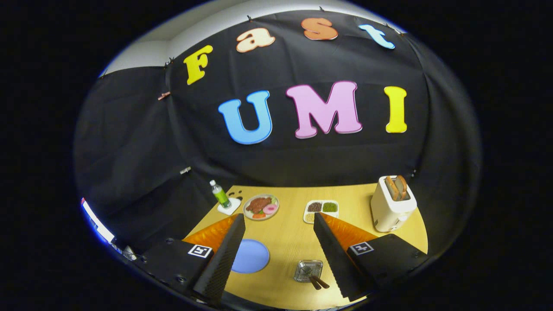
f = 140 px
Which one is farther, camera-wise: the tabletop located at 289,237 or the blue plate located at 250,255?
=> I think the tabletop.
